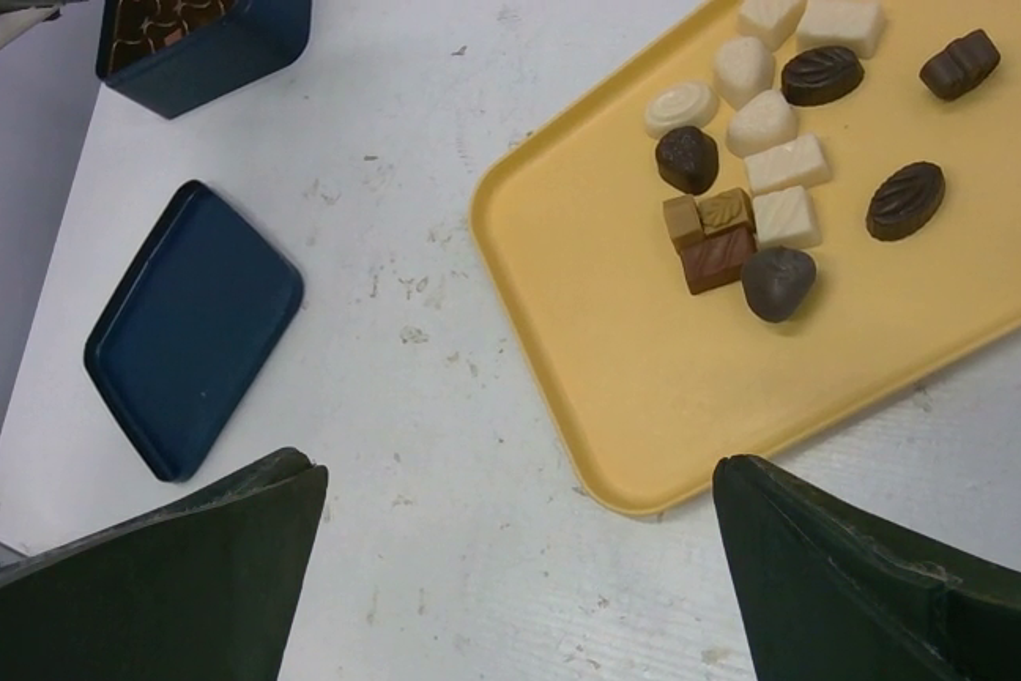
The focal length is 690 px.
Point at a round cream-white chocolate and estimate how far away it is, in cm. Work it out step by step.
Position in the image: (684, 106)
Edges: (645, 116), (717, 98)
Apparent size = √((717 − 645)² + (116 − 98)²) = 74 px
True size ≈ 3.6 cm
Depth = focal length × true size ÷ apparent size = 690 × 3.6 ÷ 74 = 33.6 cm
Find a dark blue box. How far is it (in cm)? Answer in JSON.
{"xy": [248, 43], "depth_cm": 50.8}
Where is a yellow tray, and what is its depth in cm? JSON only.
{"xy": [679, 385], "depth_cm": 33.2}
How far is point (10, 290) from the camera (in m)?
0.675
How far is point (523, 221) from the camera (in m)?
0.395
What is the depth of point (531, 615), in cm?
34.6
